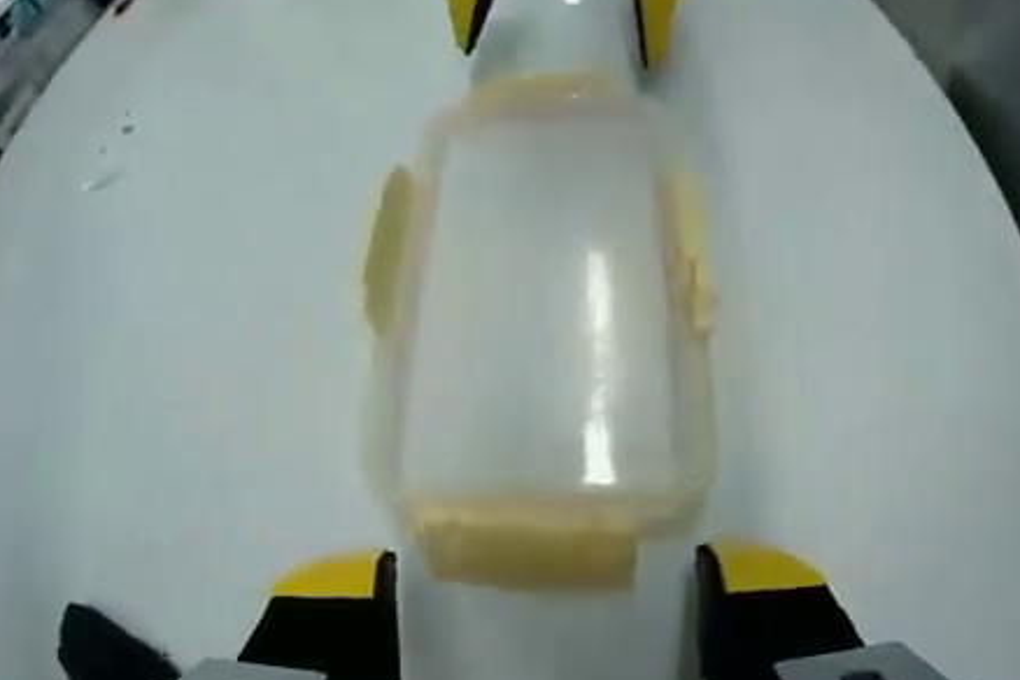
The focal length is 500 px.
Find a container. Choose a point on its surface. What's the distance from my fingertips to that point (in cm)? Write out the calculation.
Where the fingertips would meet: at (538, 513), depth ≈ 12.4 cm
Container: at (539, 287), depth ≈ 17.4 cm
Forward = object depth - fingertip depth = 17.4 - 12.4 = 5.0 cm
Right of the fingertips ≈ 0.0 cm
Down from the fingertips ≈ -6.3 cm
Straight-line distance = √(forward² + right² + down²) = √(5.0² + 0.0² + (-6.3)²) = 8.0 cm
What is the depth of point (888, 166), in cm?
18.4
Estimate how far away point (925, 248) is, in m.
0.166
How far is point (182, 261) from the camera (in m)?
0.203
